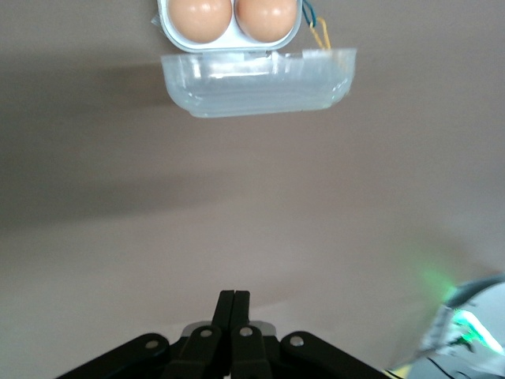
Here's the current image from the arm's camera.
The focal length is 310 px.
[request] Length of the lid at pixel (x=239, y=83) (longest side)? Use centimetres.
[reply] approx. 9.6 cm
[request] Compute the depth of the lid at pixel (x=239, y=83) in camera coordinates. Use centimetres.
[reply] approx. 14.4 cm
[request] Set the gripper width for the lid at pixel (x=239, y=83): how wide is it? Use centimetres.
[reply] approx. 2.8 cm
[request] What's the depth of the egg at pixel (x=200, y=20) in this frame? Use centimetres.
[reply] approx. 19.3 cm
